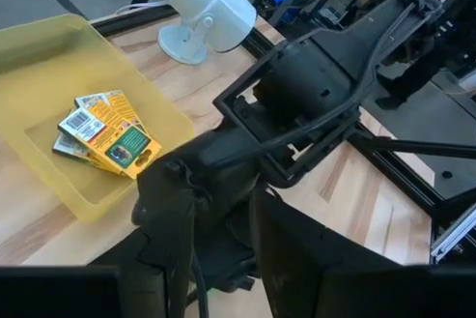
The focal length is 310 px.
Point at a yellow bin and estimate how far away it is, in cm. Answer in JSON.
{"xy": [38, 63], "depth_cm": 45.3}
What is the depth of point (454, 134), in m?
3.171
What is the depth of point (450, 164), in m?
2.695
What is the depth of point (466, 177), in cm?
268.1
